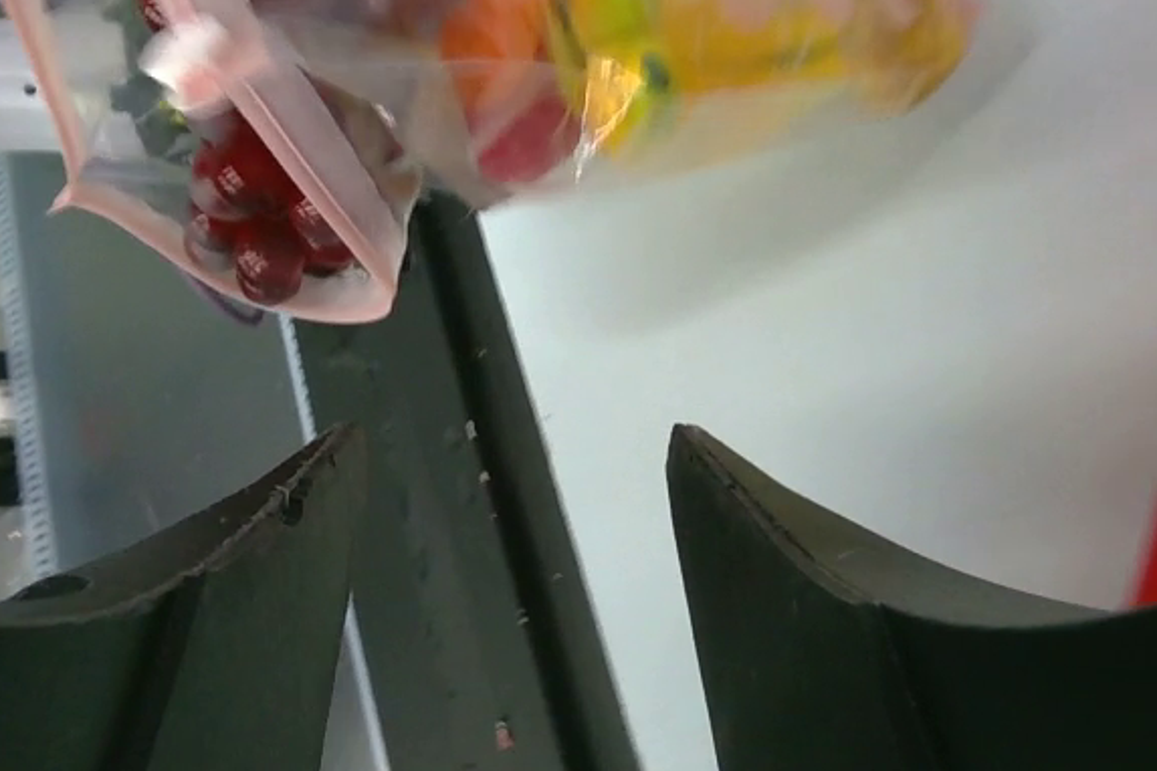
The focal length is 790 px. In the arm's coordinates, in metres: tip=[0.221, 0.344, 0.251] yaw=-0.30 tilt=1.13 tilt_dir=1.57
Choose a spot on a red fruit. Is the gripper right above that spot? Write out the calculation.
Red fruit: at (269, 253)
Going straight down, the gripper lands at: (808, 452)
Gap right in the picture ≈ -0.098 m
Gap up in the picture ≈ 0.056 m
Picture right, in the arm's axes = (cos(yaw), sin(yaw)) = (cos(-0.30), sin(-0.30)) = (0.955, -0.296)
Picture up, in the arm's axes = (-sin(yaw), cos(yaw)) = (0.296, 0.955)
Move = gap right × picture right + gap up × picture up = -0.098 × (0.955, -0.296) + 0.056 × (0.296, 0.955) = (-0.077, 0.082) m
Goal = tip + move = (0.221, 0.344) + (-0.077, 0.082) = (0.144, 0.426) m
Distance to move = √((-0.077)² + 0.082²) = 0.112 m
Lined up (within 0.02 m)? 0.112 ≥ 0.02, so no
